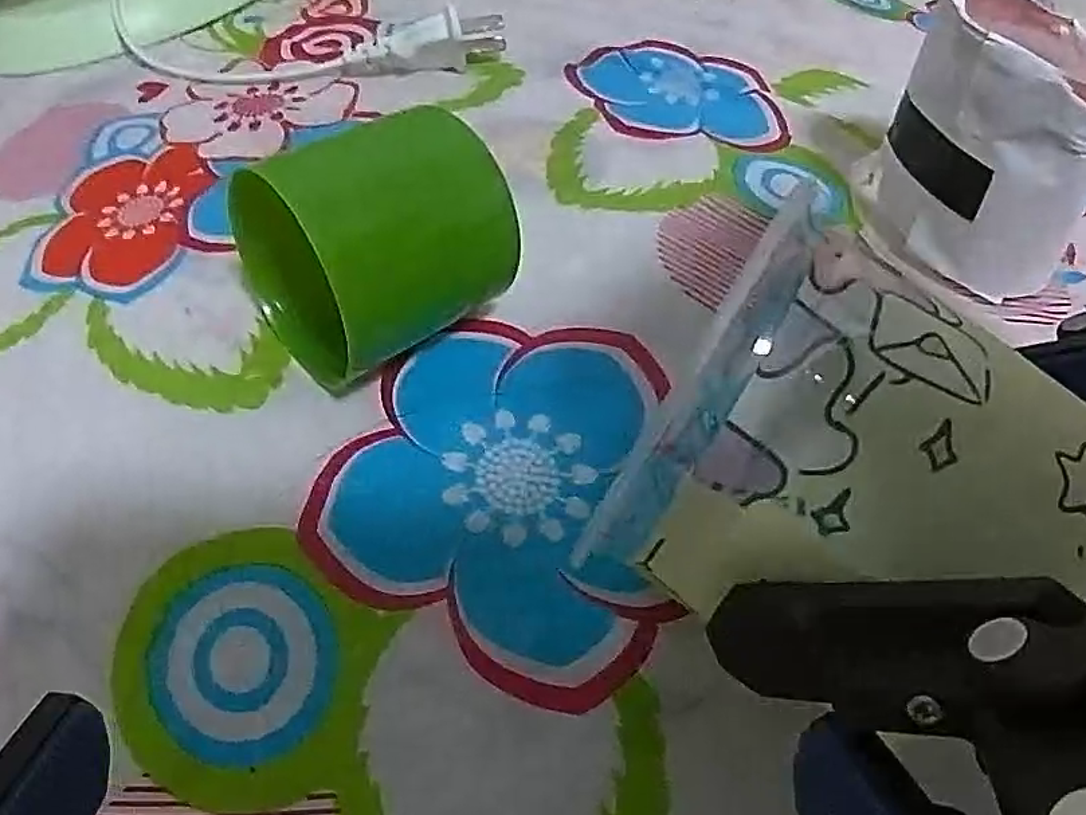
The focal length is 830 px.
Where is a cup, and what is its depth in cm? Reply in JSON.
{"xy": [373, 235], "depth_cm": 15.5}
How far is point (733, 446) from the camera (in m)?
0.11
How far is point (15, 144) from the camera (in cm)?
26.5
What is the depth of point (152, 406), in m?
0.18
